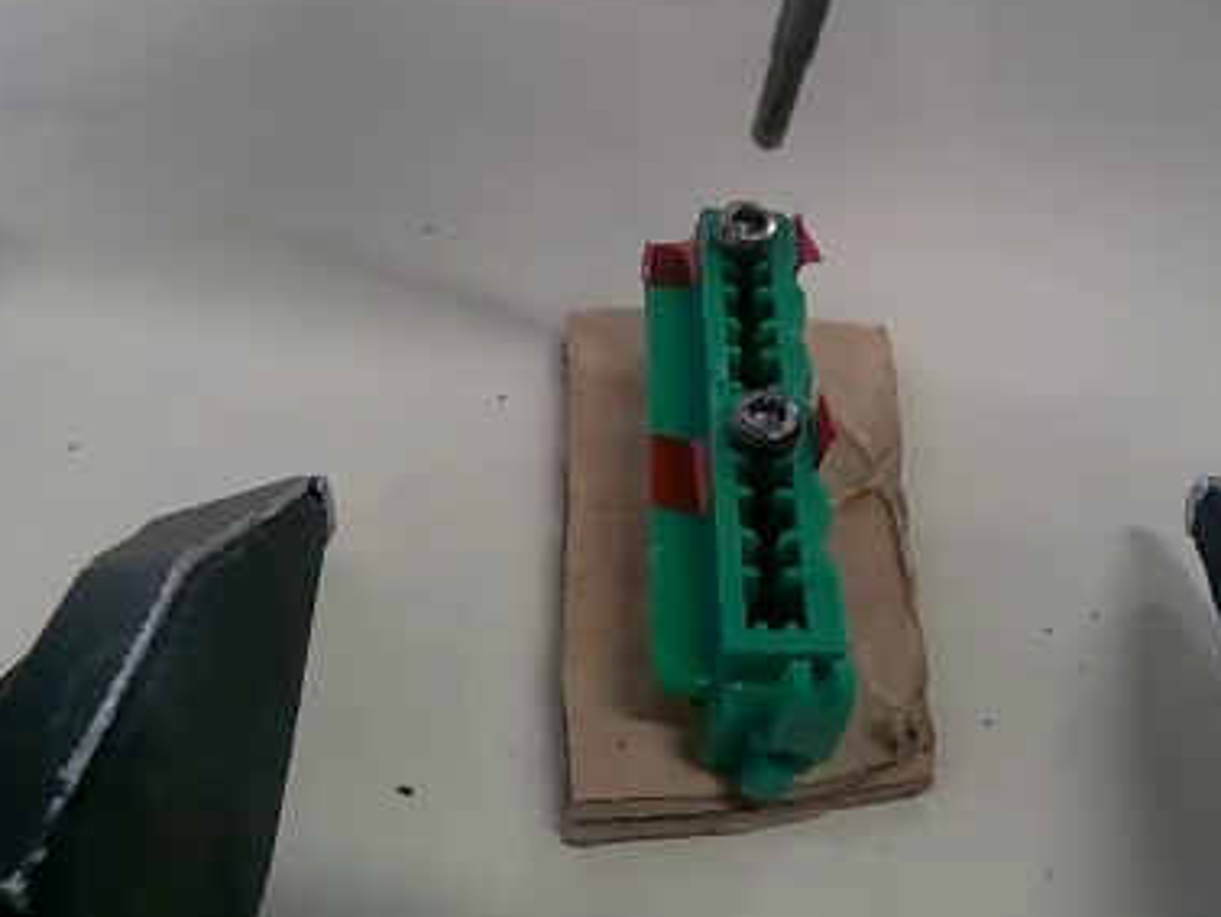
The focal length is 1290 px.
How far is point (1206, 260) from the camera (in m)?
0.13
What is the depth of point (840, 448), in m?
0.11
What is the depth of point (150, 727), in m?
0.07
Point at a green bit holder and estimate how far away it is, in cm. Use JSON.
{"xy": [746, 601], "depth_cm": 8.7}
